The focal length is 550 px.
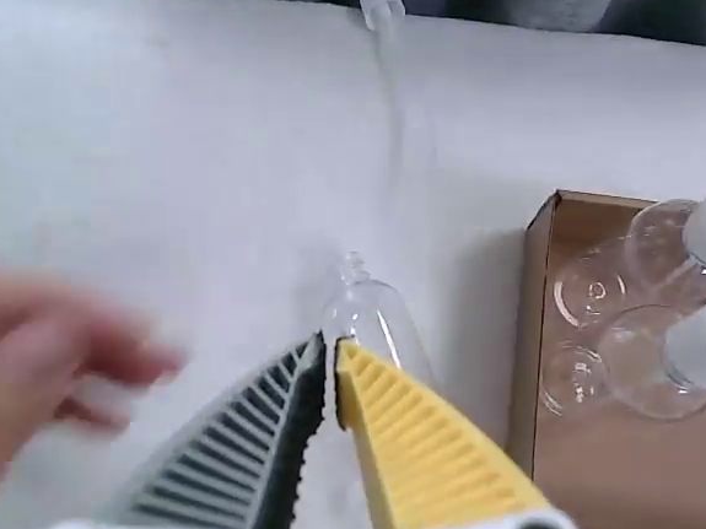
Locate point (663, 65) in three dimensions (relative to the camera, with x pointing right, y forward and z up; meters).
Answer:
(0.191, 0.338, 0.123)

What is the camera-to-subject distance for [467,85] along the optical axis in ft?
1.09

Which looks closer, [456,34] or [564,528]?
[564,528]

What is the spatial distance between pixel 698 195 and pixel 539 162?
9.1cm

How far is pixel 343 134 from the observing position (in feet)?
1.06

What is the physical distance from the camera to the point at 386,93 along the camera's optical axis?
332 millimetres

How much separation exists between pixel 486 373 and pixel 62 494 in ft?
0.71

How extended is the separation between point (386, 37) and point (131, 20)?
0.16 metres

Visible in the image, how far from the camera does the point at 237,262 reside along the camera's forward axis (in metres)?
0.30

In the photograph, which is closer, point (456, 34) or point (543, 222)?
point (543, 222)

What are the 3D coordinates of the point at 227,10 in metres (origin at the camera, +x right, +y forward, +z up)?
(-0.078, 0.349, 0.158)

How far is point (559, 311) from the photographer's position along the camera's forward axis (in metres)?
0.29

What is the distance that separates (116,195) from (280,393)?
9.63 inches

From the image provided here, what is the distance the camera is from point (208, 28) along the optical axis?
345 mm

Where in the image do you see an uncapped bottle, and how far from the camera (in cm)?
[376,327], 29.0 cm

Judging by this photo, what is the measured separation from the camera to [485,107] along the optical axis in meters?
0.33

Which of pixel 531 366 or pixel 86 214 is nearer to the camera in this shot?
pixel 531 366

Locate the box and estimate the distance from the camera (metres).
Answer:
(540, 340), 0.248 metres

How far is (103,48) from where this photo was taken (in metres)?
0.34
